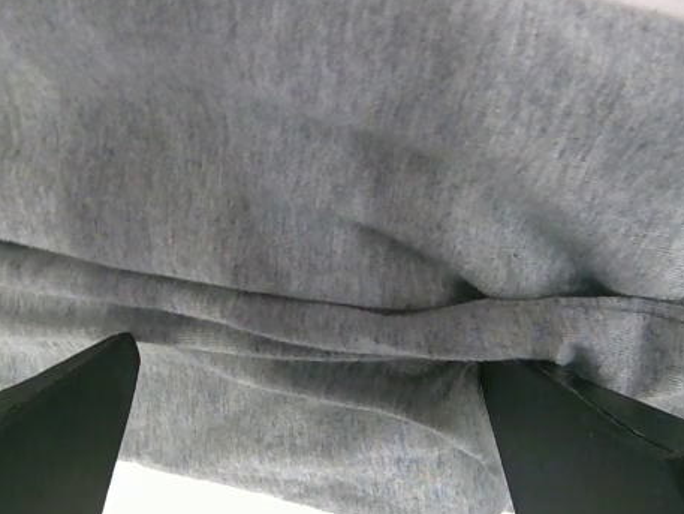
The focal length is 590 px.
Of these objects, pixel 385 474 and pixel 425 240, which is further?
pixel 385 474

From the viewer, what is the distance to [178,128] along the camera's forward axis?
122 mm

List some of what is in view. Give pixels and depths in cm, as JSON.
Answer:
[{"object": "grey shirt", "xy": [282, 135], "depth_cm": 12.0}]

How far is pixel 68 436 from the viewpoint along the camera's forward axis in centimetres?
10.5

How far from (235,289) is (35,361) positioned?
0.249ft

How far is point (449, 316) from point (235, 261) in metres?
0.05

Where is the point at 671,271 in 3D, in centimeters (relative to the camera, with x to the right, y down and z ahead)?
(6.2, 0.3, 11.2)

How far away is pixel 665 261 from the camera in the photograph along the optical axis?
0.365ft

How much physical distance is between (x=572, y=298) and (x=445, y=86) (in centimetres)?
5.1

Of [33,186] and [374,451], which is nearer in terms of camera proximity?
[33,186]

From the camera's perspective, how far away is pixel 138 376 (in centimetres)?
15.8

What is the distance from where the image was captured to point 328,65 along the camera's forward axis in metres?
0.10

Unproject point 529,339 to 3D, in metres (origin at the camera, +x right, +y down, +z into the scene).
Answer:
(0.039, 0.017, 0.123)

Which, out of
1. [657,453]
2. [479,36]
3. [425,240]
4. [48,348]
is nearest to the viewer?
[657,453]

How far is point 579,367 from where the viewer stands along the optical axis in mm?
122

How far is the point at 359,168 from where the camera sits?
0.393 feet

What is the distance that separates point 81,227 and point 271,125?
55 millimetres

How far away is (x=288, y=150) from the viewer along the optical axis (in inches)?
4.76
